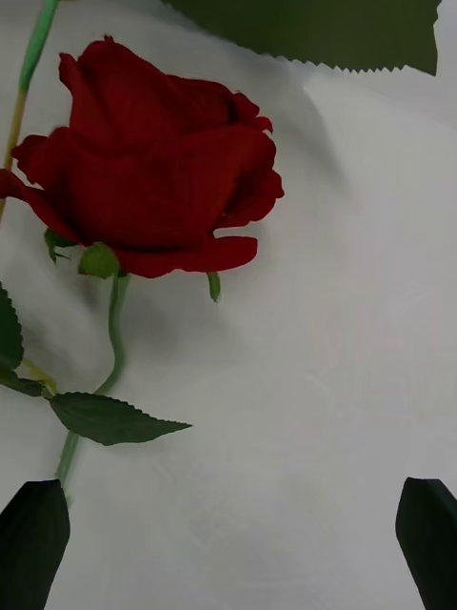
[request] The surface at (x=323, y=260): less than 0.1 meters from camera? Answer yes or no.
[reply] no
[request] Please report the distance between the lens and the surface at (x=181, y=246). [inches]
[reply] about 4.4 inches
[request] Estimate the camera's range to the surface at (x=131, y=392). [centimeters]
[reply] about 17.8 centimeters
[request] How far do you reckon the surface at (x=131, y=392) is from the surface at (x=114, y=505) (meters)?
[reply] about 0.059 meters
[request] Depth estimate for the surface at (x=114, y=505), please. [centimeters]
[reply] about 18.4 centimeters
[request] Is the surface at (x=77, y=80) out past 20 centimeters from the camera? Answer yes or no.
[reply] no
